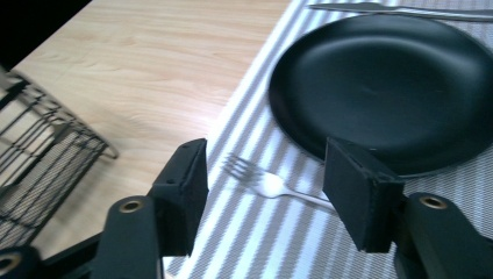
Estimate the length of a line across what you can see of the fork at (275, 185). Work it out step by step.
Real span ~ 2.3 cm
Opposite edges: (270, 197), (280, 176)
Apparent span = sqrt((280 - 270)**2 + (197 - 176)**2) = 23 px
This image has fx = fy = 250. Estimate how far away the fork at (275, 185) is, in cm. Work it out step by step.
Depth = focal length * real span / apparent span = 250 * 2.3 / 23 = 25.0 cm
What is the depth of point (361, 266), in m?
0.19
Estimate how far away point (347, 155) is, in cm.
8.4
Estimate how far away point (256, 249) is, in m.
0.21
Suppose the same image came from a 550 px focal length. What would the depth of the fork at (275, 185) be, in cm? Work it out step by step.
Depth = focal length * real span / apparent span = 550 * 2.3 / 23 = 55.0 cm
